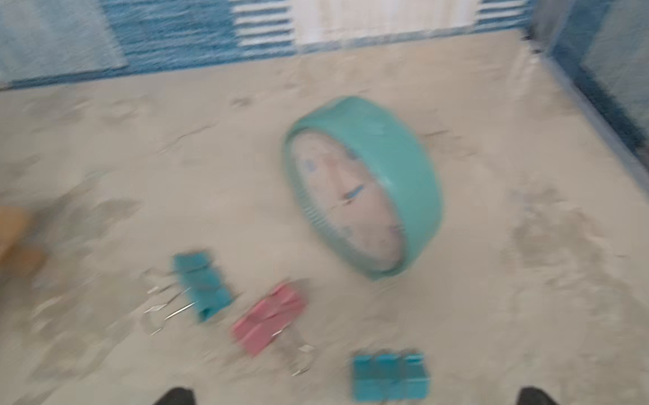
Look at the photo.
What depth does the camera see the spot at pixel [506, 133] at? -> 392 millimeters
Could you estimate how far the spot at pixel [175, 277] is from the camera? -> 321 millimeters
How far into the scene is the spot at pixel [1, 128], counting from the camera? -> 426 millimeters
depth from camera for the spot at pixel [360, 297] -> 303 millimeters
what's the gap in depth from the spot at pixel [517, 144] to the spot at pixel [386, 81] -> 64 millimeters
Camera-to-spot at pixel [510, 252] range? -> 317 millimeters
